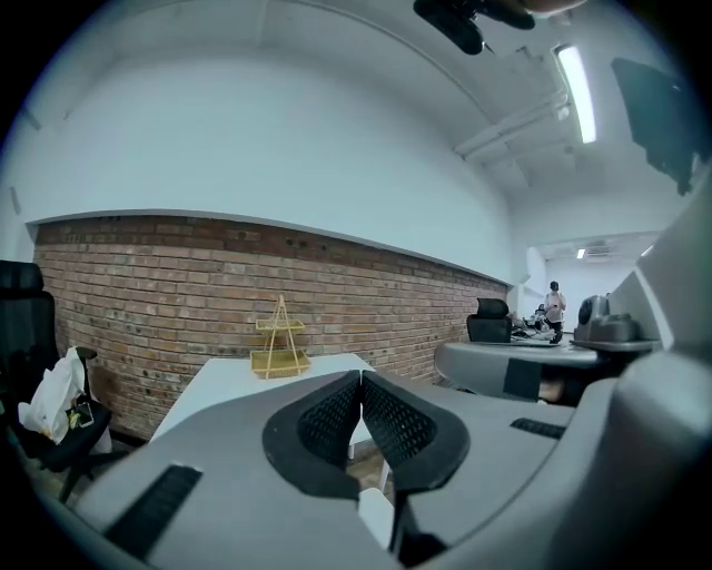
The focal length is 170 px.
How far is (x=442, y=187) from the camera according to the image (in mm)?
1257

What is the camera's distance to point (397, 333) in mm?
1171

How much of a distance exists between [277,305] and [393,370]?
90.9 cm

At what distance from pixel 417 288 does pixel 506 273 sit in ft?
6.067

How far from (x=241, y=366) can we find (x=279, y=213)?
2.416 ft

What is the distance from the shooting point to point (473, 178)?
1578 mm

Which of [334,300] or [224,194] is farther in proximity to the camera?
[334,300]

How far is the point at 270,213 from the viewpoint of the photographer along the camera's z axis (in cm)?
68.5

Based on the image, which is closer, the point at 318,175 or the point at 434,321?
the point at 318,175

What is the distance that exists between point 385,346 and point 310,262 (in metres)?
0.740

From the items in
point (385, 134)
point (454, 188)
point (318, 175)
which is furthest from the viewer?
point (454, 188)

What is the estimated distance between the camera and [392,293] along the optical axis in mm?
1147

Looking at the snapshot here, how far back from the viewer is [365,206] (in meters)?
0.908

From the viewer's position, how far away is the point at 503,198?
2.099 meters

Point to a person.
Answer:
[554, 303]

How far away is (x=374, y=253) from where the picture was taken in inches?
42.60

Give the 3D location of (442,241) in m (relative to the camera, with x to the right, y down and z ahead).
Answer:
(0.658, -0.375, 1.221)

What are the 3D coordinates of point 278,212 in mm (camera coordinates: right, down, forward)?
(-370, -355, 700)
